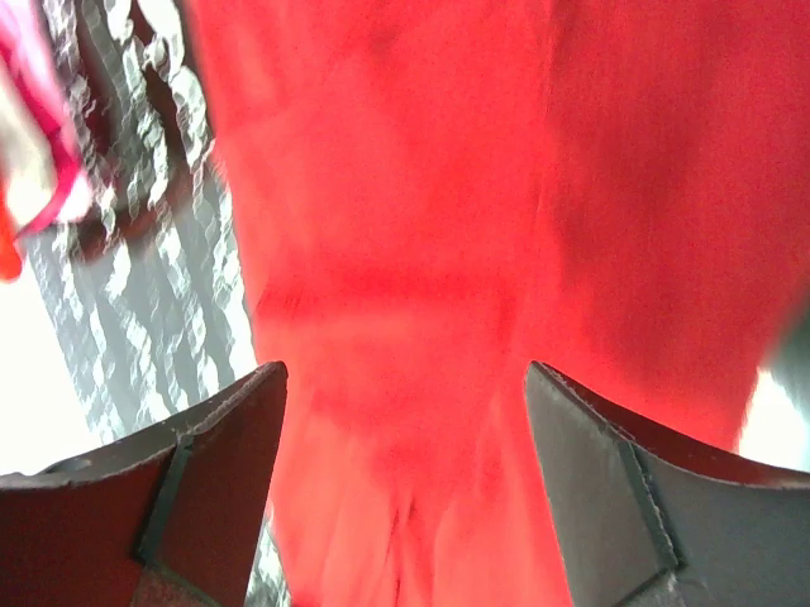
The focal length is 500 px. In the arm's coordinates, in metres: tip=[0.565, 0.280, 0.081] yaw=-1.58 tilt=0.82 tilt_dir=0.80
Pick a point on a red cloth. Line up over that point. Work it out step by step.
Red cloth: at (482, 189)
Spot straight below the gripper: (491, 321)
Error right in the image ≈ -0.005 m
Error up in the image ≈ 0.049 m
Image right, in the arm's axes = (cos(yaw), sin(yaw)) = (cos(-1.58), sin(-1.58)) = (-0.009, -1.000)
Image up, in the arm's axes = (-sin(yaw), cos(yaw)) = (1.000, -0.009)
Move = error right × image right + error up × image up = -0.005 × (-0.009, -1.000) + 0.049 × (1.000, -0.009) = (0.049, 0.005) m
Target = tip + move = (0.565, 0.280) + (0.049, 0.005) = (0.614, 0.285) m
Length of the move = √(0.049² + 0.005²) = 0.049 m
Lined up before moving (within 0.02 m)? 0.049 ≥ 0.02, so no
